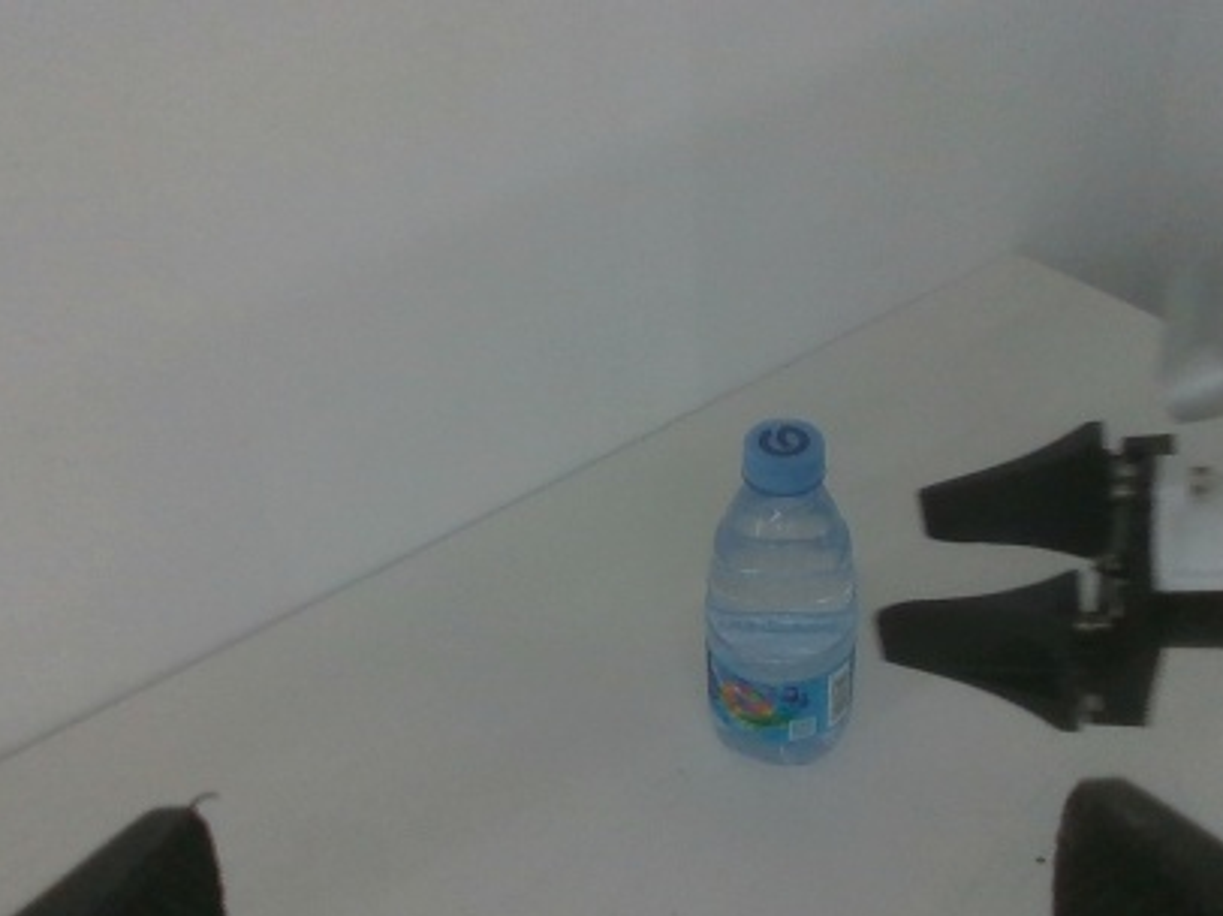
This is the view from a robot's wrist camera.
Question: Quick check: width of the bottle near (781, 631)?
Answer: 6.0 centimeters

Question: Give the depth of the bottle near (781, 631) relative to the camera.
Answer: 53.5 centimeters

